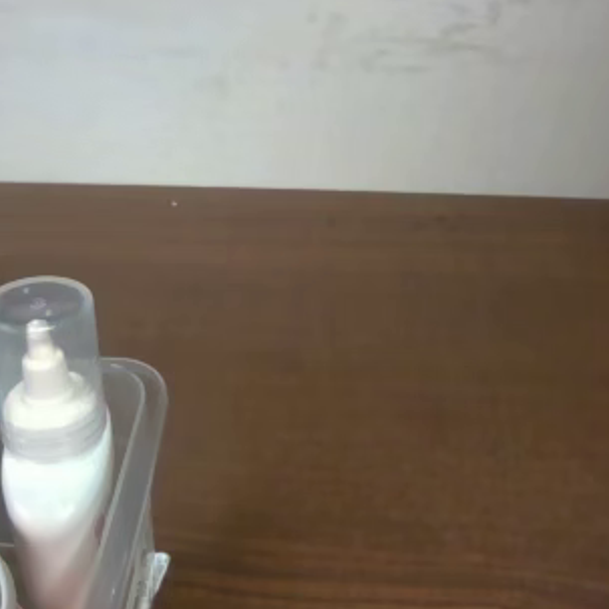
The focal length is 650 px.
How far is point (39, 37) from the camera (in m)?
0.573
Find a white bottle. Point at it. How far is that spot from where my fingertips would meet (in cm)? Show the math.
Where the fingertips would meet: pixel (264, 520), depth ~ 9.5 cm
White bottle: pixel (59, 463), depth ~ 18.5 cm
Ahead = object depth - fingertip depth = 18.5 - 9.5 = 9.0 cm
Right of the fingertips ~ -5.8 cm
Down from the fingertips ~ 1.7 cm
Straight-line distance = sqrt(ahead**2 + right**2 + down**2) = sqrt(9.0**2 + (-5.8)**2 + 1.7**2) = 10.8 cm
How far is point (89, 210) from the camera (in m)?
0.586
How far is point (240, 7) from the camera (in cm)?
55.1
